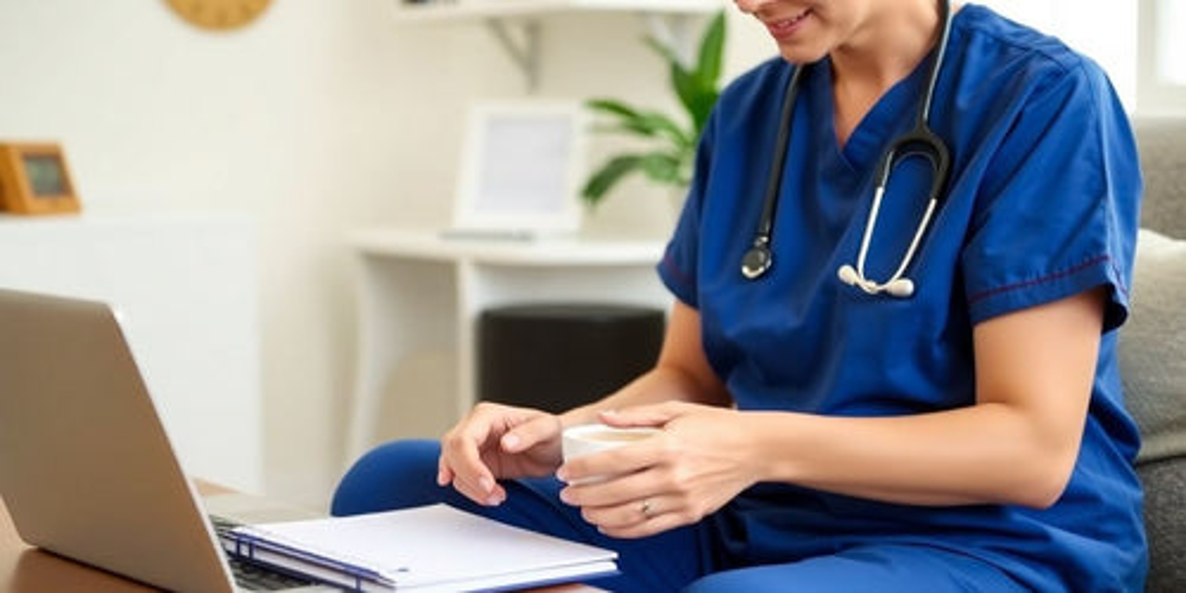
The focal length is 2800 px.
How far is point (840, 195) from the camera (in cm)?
281.0
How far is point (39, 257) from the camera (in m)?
4.16
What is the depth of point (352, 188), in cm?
507.3
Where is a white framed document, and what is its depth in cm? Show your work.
Location: (520, 169)
Edges: (487, 233), (558, 103)
Apparent size = √((558 - 487)² + (233 - 103)²) = 148 px
Physical size ≈ 24.5 cm
Depth = focal length × physical size / apparent size = 2800 × 24.5 / 148 = 463.5 cm
